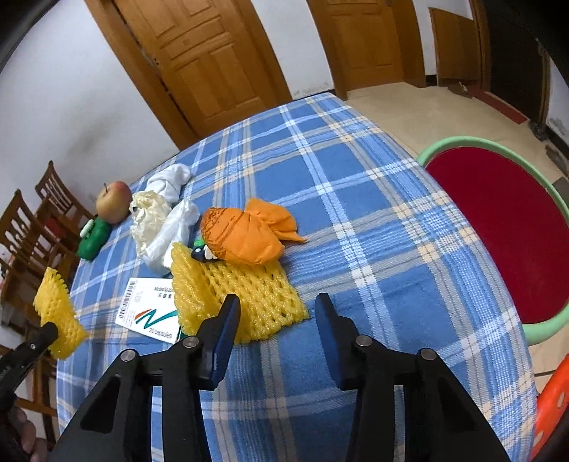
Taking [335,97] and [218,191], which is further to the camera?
[335,97]

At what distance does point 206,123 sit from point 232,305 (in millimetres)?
2012

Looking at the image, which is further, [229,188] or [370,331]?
[229,188]

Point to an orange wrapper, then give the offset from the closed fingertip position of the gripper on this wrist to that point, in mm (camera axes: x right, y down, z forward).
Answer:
[245,235], offset (-21, -41, -4)

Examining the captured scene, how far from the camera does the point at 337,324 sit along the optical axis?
8.7cm

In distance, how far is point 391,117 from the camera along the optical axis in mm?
1157

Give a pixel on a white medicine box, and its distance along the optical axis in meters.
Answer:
(149, 313), 0.140 meters

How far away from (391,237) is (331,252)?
0.04 meters

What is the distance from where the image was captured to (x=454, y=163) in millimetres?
199

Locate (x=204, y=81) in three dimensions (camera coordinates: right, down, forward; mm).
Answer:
(-612, -1319, 1352)

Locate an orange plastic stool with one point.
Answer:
(551, 402)

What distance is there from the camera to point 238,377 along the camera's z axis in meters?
0.12

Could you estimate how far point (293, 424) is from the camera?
0.09 meters

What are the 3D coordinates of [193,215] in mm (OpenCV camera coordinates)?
(-81, -26, 196)

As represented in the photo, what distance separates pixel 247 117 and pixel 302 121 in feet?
5.65

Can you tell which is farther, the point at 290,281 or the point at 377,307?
the point at 290,281

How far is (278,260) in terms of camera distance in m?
0.15

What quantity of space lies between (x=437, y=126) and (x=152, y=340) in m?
1.61

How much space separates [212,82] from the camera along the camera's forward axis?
1.38m

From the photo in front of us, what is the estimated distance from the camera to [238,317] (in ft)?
0.35
